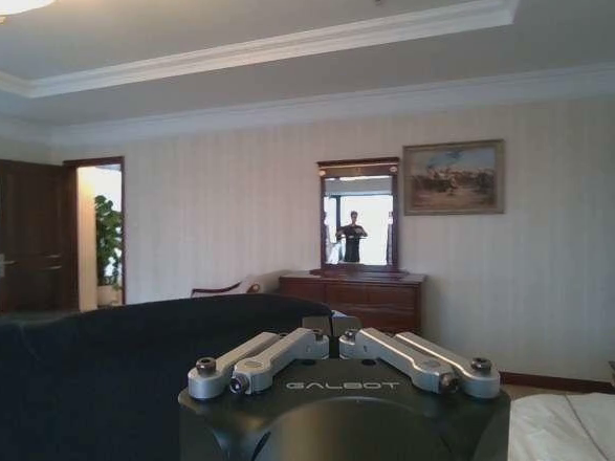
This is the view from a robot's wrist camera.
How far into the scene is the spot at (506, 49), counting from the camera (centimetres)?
274.7
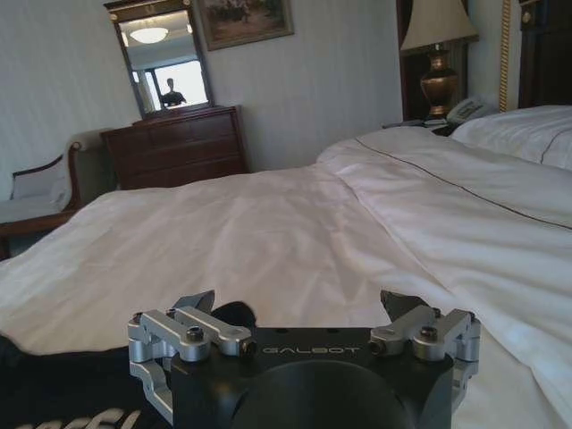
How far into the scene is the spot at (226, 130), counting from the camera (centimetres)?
293.8
